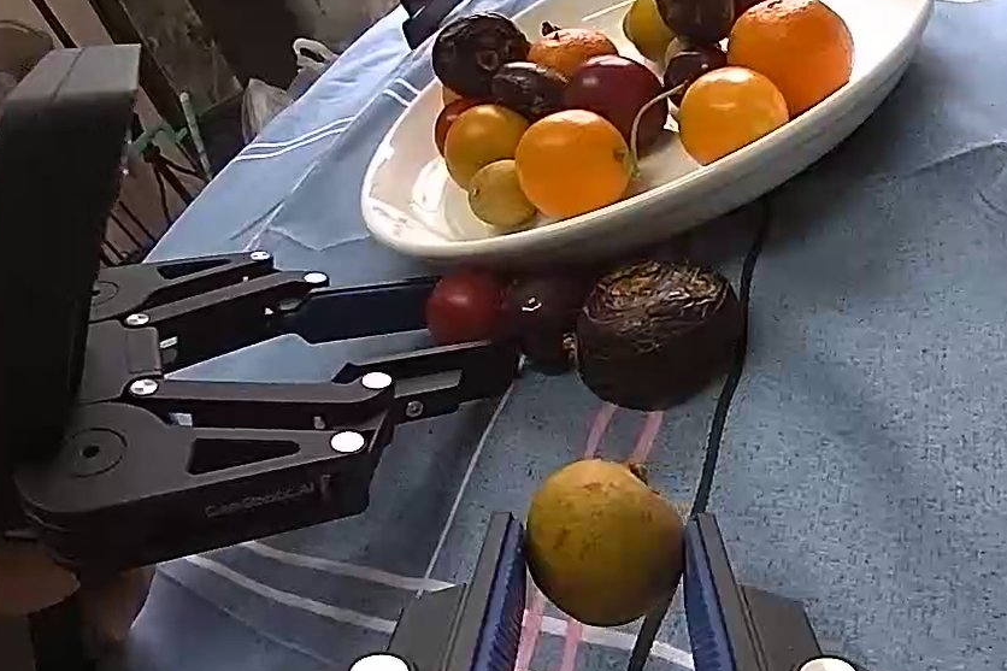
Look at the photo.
Question: Suppose you tipped the photo onto its side so its top edge faced right. Which of the big yellow fruit at pixel 604,541 or the wrinkled dark fruit at pixel 483,41 would sit nearer the left edge?
Answer: the big yellow fruit

Question: Suppose a depth sensor's output is colored so far things are bright and near things are dark. Which of the wrinkled dark fruit at pixel 483,41 or the big yellow fruit at pixel 604,541 shows up darker?
Answer: the big yellow fruit

Question: Which of the big yellow fruit at pixel 604,541 or the wrinkled dark fruit at pixel 483,41 could the wrist camera touch with a longer straight move?
Answer: the wrinkled dark fruit

